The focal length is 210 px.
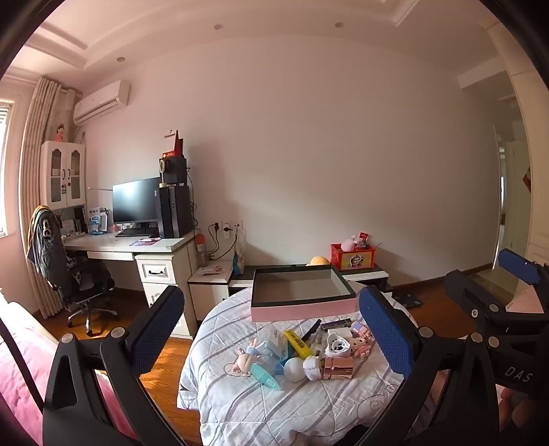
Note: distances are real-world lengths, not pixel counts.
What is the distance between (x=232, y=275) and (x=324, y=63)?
2.050m

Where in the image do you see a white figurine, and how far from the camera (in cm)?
(312, 366), 29.7 cm

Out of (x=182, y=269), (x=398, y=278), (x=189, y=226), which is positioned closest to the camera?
(x=182, y=269)

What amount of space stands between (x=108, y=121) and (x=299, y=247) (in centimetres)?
238.8

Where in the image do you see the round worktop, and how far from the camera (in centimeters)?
(240, 405), 25.7 centimeters

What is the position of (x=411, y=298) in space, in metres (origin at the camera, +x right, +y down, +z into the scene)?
(1.367, 0.698, 1.621)

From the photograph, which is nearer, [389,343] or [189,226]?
[389,343]

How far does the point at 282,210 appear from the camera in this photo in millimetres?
1704

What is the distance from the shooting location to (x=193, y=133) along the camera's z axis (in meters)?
1.607

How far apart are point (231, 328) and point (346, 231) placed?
4.823 ft

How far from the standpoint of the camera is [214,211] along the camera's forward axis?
170.5 cm

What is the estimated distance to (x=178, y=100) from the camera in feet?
5.100

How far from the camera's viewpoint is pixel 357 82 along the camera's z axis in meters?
1.519

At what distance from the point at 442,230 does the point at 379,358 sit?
2.147m

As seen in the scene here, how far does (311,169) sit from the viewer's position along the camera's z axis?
5.422 ft

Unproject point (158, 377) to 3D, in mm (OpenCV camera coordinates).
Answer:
(-684, 931, 909)

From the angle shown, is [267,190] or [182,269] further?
[267,190]

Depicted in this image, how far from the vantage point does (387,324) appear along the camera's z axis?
0.080 metres

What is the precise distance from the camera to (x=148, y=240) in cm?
133.1
